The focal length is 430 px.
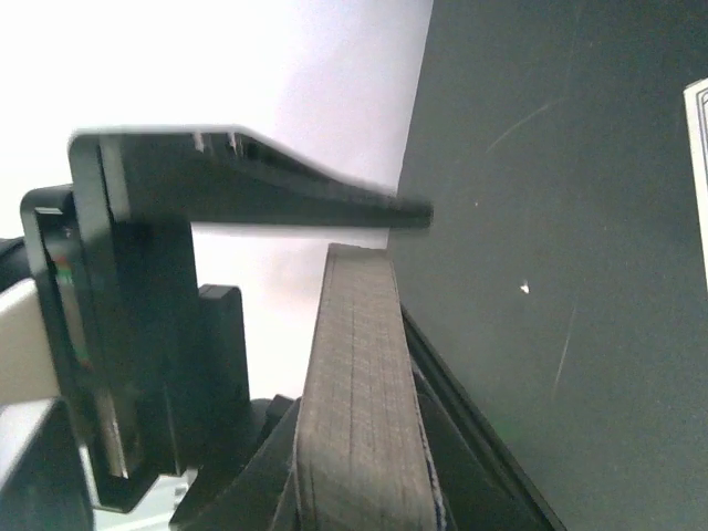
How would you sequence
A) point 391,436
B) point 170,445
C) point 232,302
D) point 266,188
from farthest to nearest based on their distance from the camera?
point 232,302 → point 170,445 → point 266,188 → point 391,436

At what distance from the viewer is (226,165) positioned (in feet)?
0.330

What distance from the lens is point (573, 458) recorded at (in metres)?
0.250

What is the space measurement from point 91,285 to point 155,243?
0.78 inches

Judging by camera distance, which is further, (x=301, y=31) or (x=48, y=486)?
(x=301, y=31)

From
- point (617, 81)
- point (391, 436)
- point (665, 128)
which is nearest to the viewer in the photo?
point (391, 436)

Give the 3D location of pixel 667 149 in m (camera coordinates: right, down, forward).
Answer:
(0.149, -0.055, 0.201)

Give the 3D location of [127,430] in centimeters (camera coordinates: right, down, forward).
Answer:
(-6.3, 4.6, 12.1)

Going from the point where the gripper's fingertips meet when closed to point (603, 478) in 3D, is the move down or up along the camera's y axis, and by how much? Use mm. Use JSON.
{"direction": "down", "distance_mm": 80}

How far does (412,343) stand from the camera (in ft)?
1.467

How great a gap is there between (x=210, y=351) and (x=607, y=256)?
20.6 cm

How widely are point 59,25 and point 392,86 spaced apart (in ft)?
1.155

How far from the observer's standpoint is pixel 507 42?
0.319m

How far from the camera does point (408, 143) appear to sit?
48.6 centimetres

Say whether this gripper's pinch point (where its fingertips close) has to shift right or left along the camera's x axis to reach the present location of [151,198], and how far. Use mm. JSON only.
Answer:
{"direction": "left", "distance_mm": 48}

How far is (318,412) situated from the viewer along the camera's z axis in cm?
7.8

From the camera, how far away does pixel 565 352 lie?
257 millimetres

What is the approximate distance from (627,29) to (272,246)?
0.445 m

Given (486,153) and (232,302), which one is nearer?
(232,302)

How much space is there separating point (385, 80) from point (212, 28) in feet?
0.658

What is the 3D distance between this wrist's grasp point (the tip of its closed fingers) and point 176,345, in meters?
0.062

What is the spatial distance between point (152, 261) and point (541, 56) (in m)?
0.282

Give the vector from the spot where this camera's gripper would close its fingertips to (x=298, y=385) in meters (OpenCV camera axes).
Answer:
(-0.086, 0.158, 0.602)

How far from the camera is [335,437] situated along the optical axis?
2.86 inches

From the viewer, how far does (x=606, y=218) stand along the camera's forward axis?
232mm

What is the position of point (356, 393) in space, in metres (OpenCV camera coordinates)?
(0.001, 0.025, 0.084)

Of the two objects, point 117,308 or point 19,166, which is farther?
point 19,166
